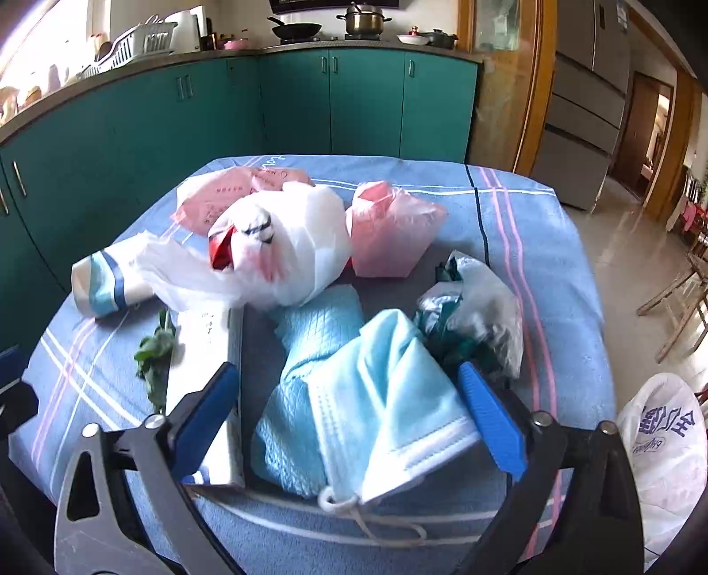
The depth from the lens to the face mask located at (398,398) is 0.086 m.
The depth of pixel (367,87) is 1.249 m.
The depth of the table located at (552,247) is 0.212 m.
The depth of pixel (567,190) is 1.301 m.
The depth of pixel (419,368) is 0.096 m.
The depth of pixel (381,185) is 0.165 m.
